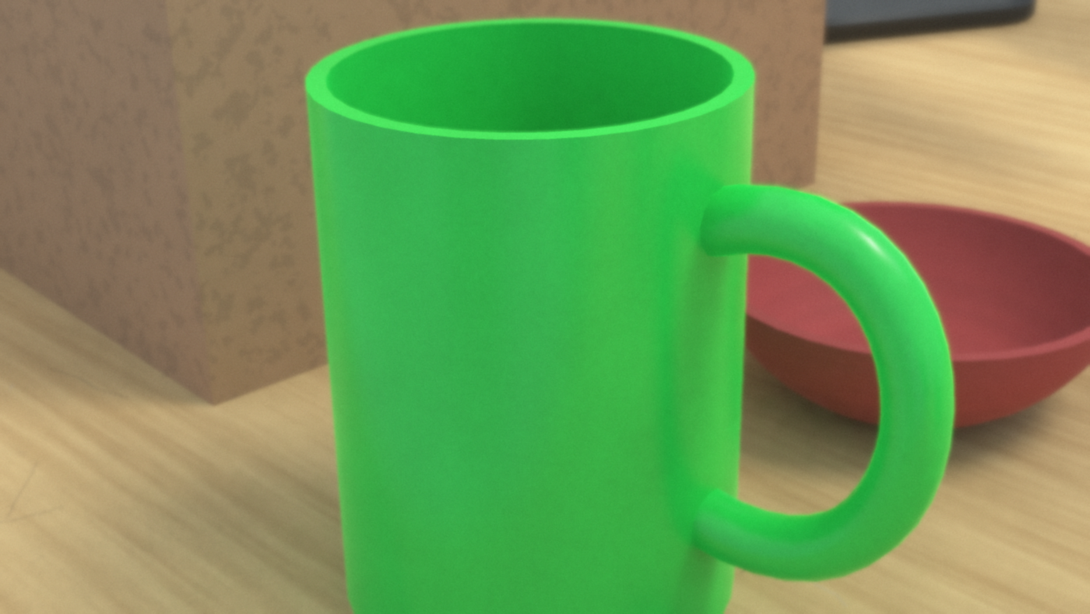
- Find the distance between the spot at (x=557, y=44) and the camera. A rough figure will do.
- Close to 257 millimetres.
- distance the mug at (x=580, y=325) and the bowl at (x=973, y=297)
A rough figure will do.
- Estimated: 161 millimetres.
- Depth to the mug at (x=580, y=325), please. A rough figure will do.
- 209 millimetres from the camera.
